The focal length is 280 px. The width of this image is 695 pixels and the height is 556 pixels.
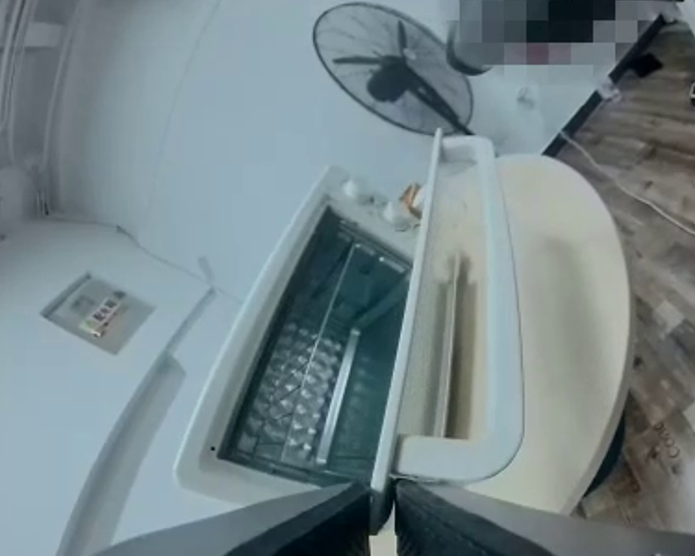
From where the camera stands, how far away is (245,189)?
1.773 metres

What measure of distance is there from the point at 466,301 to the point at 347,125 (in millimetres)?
1487

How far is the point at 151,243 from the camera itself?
1.949 metres

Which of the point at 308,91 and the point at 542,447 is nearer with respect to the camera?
the point at 542,447

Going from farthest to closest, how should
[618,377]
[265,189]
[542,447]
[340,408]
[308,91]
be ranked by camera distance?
[265,189] → [308,91] → [340,408] → [542,447] → [618,377]

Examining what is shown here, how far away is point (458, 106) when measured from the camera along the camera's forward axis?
1237 millimetres

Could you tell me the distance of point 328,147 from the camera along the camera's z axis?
64.51 inches

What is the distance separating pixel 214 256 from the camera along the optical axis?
77.93 inches

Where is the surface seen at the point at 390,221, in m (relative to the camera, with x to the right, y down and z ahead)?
(0.059, -0.081, 0.401)

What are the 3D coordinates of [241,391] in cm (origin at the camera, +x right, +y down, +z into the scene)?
(-9.2, 9.3, 21.8)

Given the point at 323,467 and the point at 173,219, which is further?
the point at 173,219

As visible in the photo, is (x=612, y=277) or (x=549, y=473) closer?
(x=549, y=473)

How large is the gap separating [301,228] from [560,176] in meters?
0.370

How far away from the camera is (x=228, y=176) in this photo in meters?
1.741

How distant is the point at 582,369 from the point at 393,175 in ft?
5.419

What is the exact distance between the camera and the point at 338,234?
0.403 m

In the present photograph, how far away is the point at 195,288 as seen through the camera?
1.929 metres

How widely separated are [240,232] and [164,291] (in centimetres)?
65.4

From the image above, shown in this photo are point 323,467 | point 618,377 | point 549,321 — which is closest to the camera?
point 618,377

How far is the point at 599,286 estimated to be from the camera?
213 millimetres

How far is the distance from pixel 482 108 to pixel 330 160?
92.3 cm

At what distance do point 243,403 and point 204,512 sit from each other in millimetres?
1387

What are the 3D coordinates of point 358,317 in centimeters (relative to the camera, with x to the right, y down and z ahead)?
(2.1, 7.6, 53.5)
